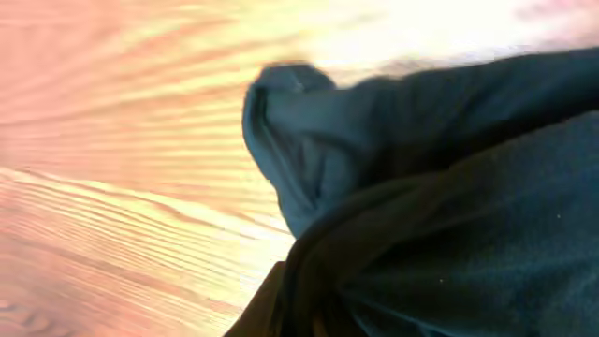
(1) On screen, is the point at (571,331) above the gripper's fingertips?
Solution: No.
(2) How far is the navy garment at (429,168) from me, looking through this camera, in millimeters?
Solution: 148 millimeters.
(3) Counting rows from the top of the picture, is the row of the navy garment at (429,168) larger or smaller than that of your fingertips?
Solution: Smaller.
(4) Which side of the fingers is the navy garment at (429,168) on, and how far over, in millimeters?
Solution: 64 millimeters to the right.
